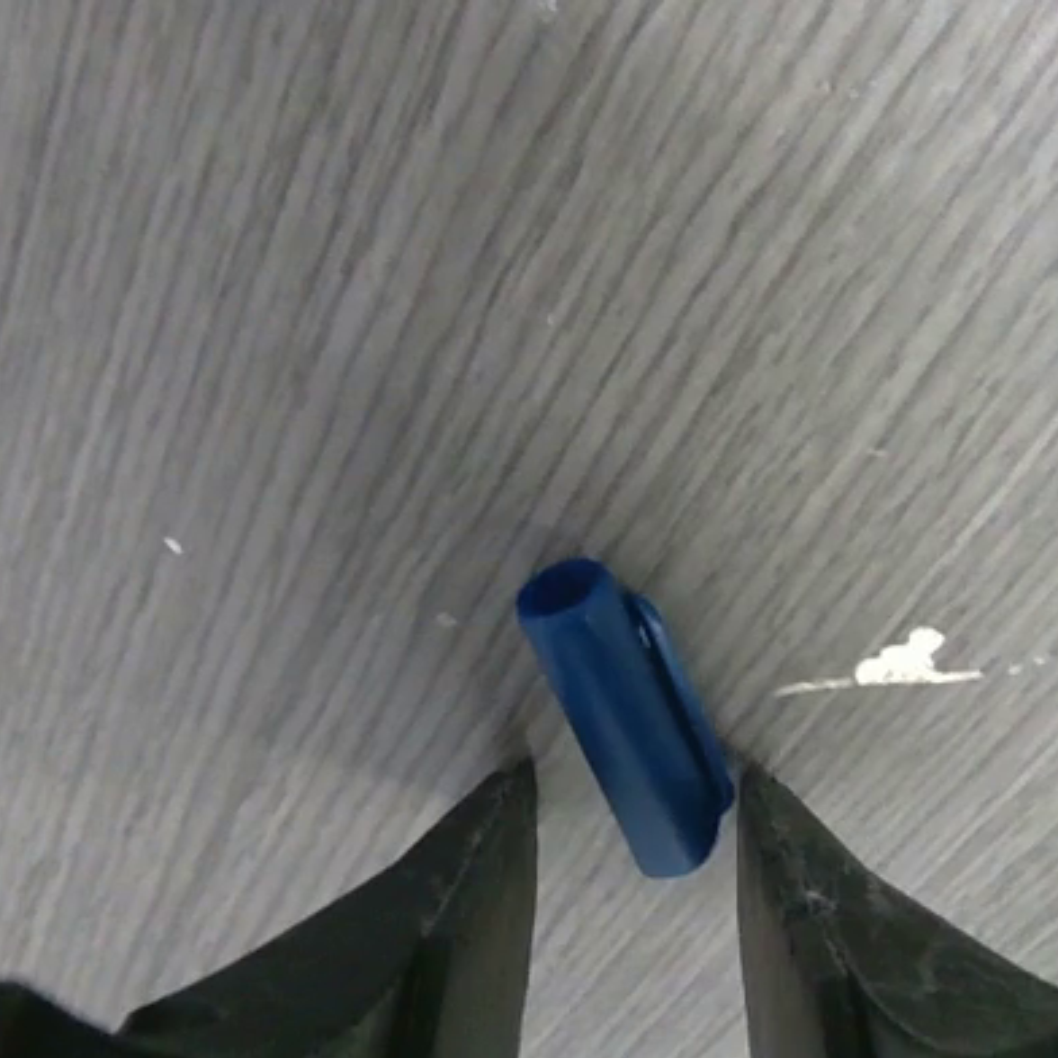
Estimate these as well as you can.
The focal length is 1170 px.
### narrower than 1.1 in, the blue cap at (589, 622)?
yep

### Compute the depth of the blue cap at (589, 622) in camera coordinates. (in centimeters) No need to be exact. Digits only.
12

